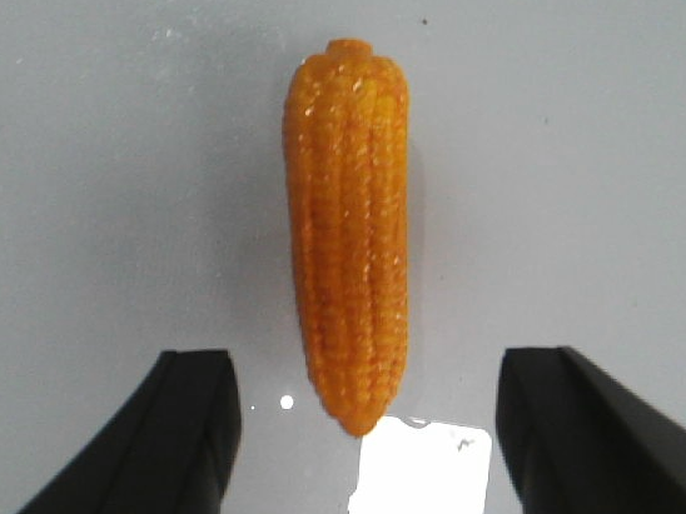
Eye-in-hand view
distance from point column 348, row 70 to point column 604, row 487 in millimeters?
160
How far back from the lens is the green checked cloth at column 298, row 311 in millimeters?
no green checked cloth in this image
Locate the corn with one point.
column 347, row 239
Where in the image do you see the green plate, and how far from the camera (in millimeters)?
not in frame
Is point column 664, row 78 out past 600 mm from the camera?
no
